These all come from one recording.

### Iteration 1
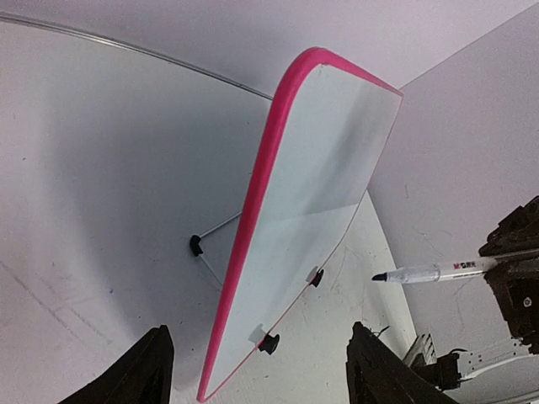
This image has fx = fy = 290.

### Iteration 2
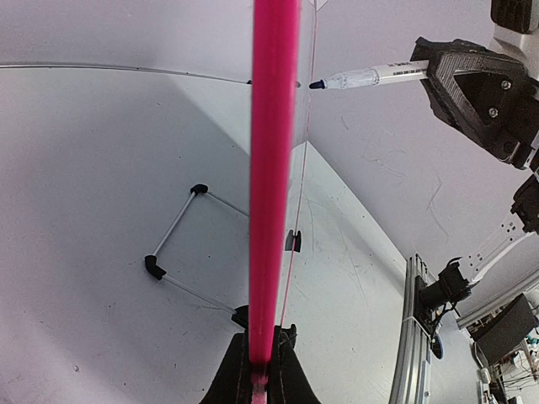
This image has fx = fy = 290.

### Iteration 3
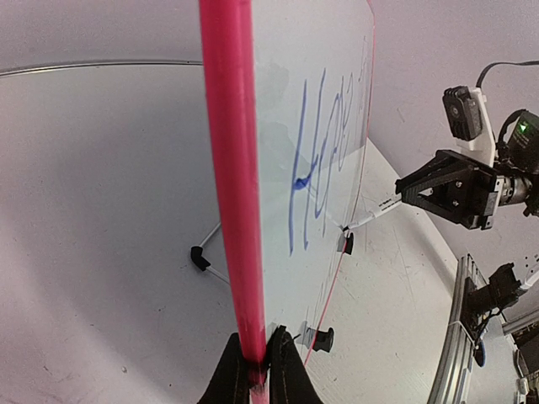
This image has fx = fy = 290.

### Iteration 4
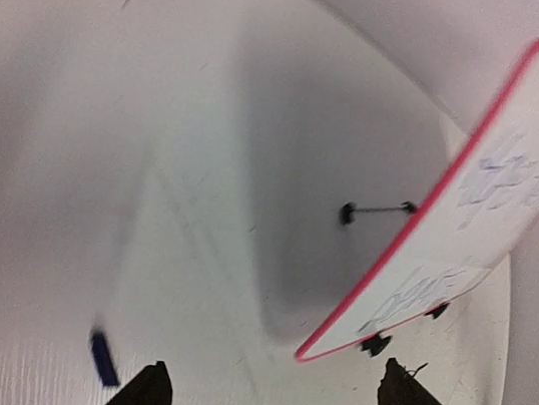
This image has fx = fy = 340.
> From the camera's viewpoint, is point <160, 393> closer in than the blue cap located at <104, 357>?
yep
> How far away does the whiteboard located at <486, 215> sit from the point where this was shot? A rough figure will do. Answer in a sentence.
It's roughly 24 cm from the lens.
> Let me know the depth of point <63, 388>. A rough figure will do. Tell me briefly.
About 19 cm from the camera.
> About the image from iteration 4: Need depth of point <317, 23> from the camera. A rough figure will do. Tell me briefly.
44 cm, roughly.
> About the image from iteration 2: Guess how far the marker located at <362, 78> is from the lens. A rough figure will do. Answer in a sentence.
I'd say 13 cm.
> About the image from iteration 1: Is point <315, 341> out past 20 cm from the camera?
yep
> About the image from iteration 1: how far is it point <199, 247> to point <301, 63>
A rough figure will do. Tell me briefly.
approx 29 cm
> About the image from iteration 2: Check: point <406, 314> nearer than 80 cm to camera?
yep
